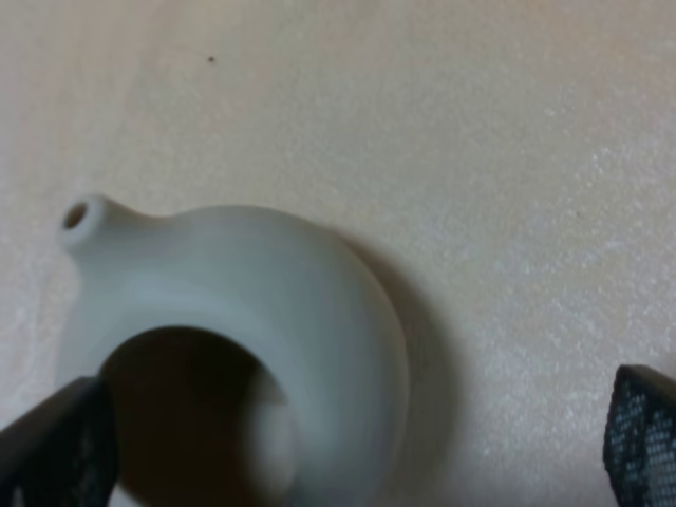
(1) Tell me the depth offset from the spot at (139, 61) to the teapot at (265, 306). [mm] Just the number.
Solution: -53
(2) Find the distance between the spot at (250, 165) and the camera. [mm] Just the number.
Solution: 184
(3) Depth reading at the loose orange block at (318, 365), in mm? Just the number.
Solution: Not found
